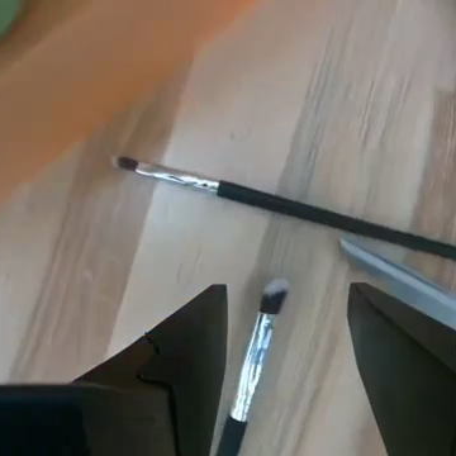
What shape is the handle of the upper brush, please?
Long, thin and straight
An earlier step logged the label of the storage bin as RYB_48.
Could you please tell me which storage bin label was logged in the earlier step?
RYB_48
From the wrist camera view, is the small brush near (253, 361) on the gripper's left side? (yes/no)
yes
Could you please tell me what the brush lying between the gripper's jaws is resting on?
It is resting on a surface with a wood-grain look.
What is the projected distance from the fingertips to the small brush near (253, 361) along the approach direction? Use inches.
1.2 in
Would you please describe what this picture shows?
Two dark-handled brushes with shiny silver ferrules lie on a wood-grain surface, with a grey object at the right, a blurry orange shape at the upper left and dark gripper jaws at the bottom.
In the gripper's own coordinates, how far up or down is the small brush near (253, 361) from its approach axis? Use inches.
down 1.6 in
